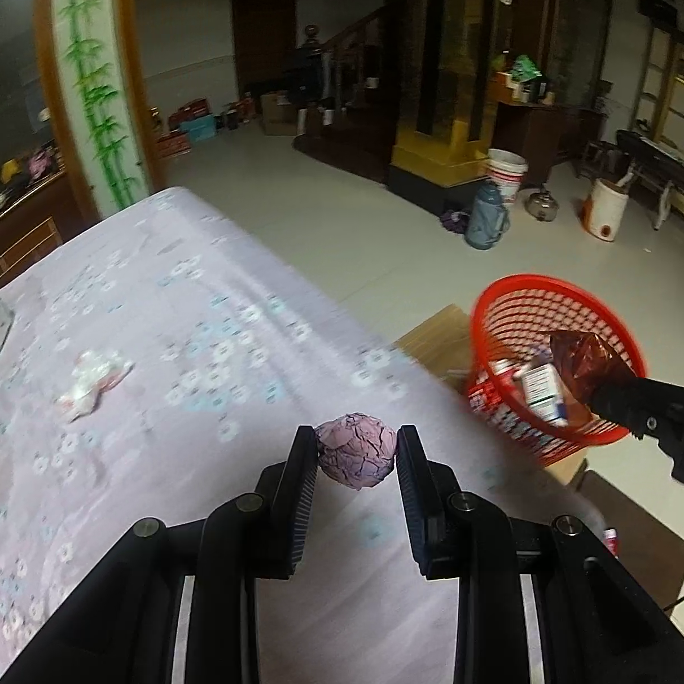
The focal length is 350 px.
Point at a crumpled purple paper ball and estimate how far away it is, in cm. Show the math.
Pixel: (357, 450)
Edge pixels: (318, 454), (395, 448)
Size in pixels = sqrt((395 - 318)**2 + (454 - 448)**2) = 77 px
Real size ~ 2.5 cm
Depth = focal length * real size / size in pixels = 350 * 2.5 / 77 = 11.4 cm
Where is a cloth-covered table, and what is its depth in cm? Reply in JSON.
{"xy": [162, 320], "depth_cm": 35.5}
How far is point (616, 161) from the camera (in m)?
2.883
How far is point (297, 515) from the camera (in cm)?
7.9
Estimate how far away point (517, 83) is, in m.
1.491
